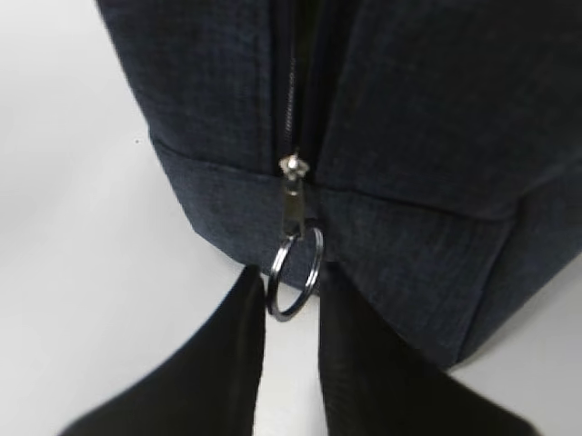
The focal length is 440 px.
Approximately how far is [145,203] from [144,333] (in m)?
0.068

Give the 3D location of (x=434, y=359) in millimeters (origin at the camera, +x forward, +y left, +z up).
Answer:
(158, -50, -56)

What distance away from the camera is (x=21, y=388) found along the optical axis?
188mm

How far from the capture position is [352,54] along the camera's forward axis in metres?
0.077

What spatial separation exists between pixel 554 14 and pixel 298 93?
4.4cm

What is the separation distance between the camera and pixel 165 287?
0.203 metres

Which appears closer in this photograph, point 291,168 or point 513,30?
point 513,30

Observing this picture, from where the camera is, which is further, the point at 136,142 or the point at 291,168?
the point at 136,142

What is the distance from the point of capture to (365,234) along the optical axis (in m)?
0.121

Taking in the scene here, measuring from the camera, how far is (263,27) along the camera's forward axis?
0.263ft

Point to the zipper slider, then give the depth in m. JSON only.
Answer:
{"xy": [293, 182], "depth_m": 0.107}

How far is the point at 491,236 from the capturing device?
10.9 cm

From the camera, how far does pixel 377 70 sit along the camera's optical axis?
3.04 inches

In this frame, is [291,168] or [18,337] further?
[18,337]

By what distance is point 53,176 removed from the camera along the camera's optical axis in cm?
24.8

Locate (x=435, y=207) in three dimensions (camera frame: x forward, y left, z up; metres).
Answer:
(0.103, -0.033, -0.001)

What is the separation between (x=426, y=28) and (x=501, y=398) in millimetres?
146

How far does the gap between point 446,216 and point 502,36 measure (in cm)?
4.8
